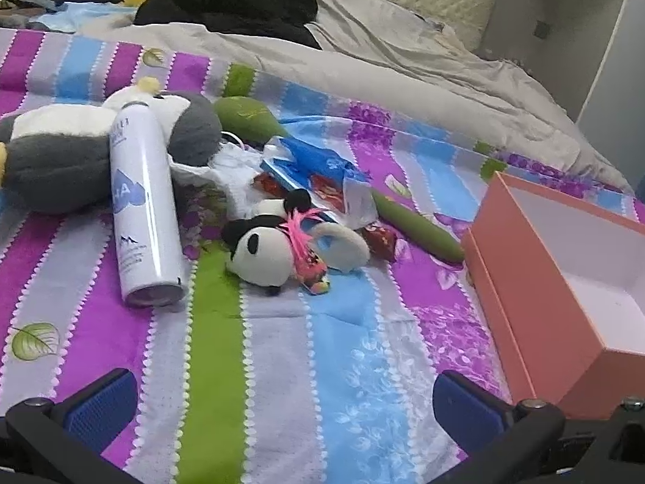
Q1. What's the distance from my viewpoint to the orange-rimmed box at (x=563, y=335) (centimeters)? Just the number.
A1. 32.2

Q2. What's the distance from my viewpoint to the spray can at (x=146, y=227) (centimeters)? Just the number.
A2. 37.5

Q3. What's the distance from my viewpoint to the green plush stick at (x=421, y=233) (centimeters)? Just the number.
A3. 54.3

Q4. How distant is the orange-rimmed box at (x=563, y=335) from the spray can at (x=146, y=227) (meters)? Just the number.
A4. 0.361

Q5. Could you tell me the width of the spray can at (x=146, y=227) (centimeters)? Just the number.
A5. 5.6

